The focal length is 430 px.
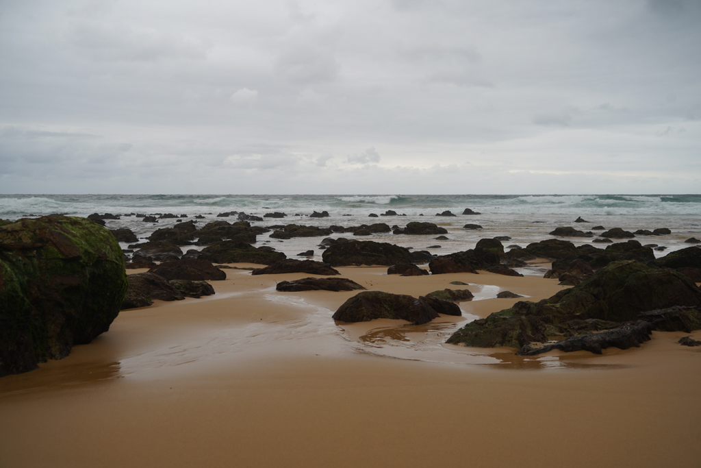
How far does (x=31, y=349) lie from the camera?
3.34 metres

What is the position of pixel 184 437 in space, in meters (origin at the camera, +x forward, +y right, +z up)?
(2.26, -0.86, -1.06)

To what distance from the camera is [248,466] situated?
199 centimetres

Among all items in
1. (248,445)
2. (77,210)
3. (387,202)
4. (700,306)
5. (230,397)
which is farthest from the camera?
(387,202)

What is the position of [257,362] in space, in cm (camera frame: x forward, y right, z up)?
(348, -74, -103)

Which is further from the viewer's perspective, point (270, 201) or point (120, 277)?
point (270, 201)

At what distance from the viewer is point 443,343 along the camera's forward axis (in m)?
4.18

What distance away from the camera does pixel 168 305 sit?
6.20 meters

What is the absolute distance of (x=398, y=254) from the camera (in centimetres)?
1486

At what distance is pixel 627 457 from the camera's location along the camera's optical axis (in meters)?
1.95

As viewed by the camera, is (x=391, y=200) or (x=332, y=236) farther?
(x=391, y=200)

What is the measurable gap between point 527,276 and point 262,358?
9820mm

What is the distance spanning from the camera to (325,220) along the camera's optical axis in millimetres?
38844

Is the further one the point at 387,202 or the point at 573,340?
the point at 387,202

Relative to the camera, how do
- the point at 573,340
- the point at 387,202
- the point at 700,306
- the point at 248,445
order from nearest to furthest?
the point at 248,445
the point at 573,340
the point at 700,306
the point at 387,202

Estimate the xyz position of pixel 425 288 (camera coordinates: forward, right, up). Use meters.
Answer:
(8.59, 1.48, -1.08)

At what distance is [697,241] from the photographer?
69.6 ft

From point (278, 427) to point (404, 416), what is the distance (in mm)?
694

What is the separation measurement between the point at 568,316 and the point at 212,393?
380cm

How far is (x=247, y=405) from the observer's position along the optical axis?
8.63 ft

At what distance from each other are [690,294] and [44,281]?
614cm

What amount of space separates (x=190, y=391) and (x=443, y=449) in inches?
66.8

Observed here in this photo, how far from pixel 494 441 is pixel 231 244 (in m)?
14.7
